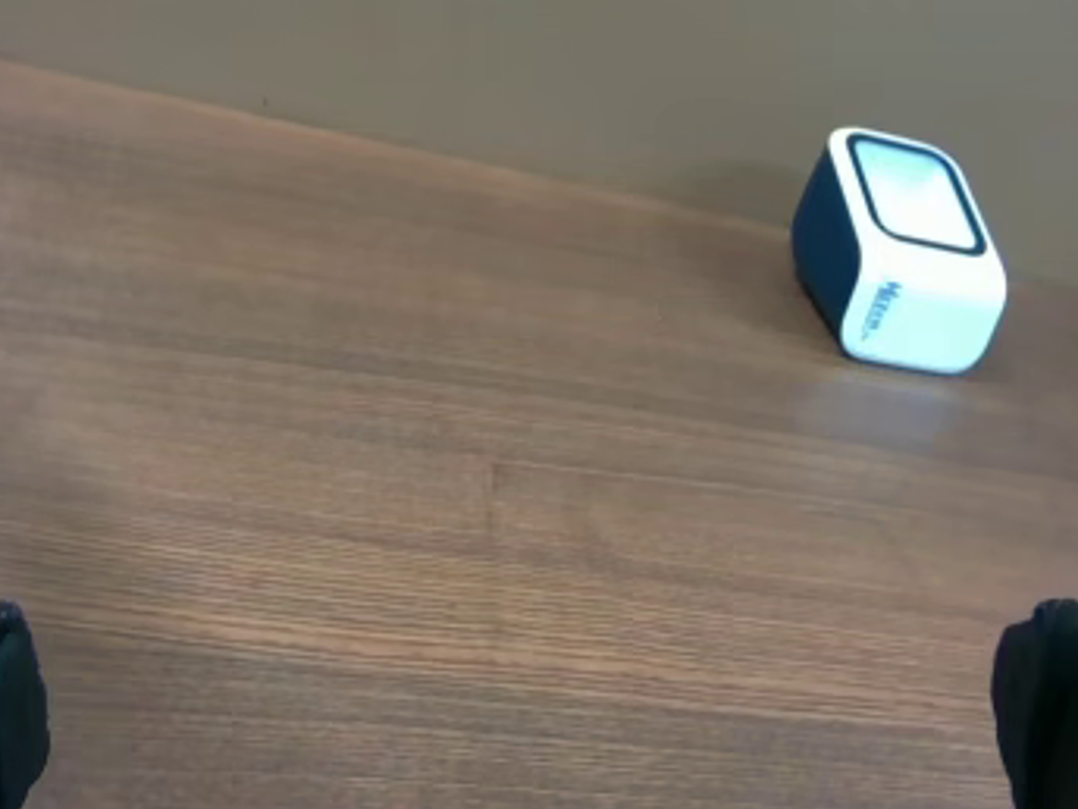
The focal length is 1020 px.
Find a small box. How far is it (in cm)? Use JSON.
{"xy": [891, 246], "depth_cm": 52.3}
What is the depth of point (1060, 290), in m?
0.707
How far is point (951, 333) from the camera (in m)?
0.537
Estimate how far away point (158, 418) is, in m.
0.364
